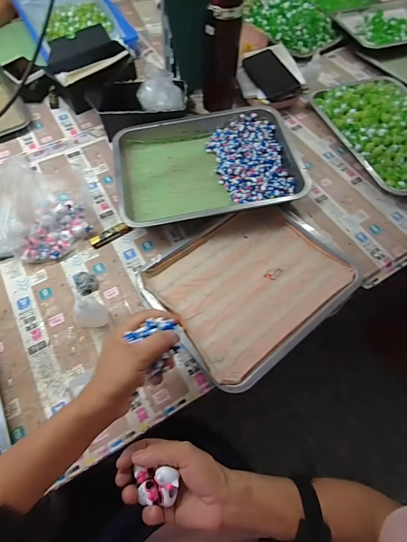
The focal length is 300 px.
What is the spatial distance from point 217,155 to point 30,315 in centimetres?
45.7

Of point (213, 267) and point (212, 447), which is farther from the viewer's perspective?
point (212, 447)

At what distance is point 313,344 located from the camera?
1141 mm

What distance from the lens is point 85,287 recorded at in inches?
19.62

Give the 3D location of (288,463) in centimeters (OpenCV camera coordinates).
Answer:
(30.1, 68.6, 106.9)

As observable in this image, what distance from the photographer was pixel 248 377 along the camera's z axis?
1.384 feet

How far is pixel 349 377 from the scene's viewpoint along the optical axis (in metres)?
1.083

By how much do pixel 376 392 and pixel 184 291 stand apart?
0.908m

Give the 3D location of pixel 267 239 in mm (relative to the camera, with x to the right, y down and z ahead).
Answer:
(120, -59, 560)

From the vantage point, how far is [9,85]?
736mm

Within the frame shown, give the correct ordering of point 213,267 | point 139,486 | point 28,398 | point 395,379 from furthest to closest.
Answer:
1. point 395,379
2. point 213,267
3. point 28,398
4. point 139,486

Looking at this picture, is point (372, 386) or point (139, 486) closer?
point (139, 486)

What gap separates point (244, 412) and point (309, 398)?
0.249m

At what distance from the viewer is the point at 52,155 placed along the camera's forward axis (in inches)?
25.59

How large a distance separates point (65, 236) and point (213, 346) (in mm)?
324

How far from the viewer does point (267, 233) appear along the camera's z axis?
56.5 centimetres

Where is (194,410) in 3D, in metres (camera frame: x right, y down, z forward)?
(-0.032, 0.507, 1.095)

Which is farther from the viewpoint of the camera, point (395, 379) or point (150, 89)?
point (395, 379)

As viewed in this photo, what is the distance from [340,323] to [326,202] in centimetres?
67.5

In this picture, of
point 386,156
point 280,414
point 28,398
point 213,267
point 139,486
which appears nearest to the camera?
point 139,486

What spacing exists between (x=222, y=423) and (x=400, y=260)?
0.864 meters

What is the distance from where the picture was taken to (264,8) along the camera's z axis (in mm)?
853

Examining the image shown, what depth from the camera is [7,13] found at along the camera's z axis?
2.774ft
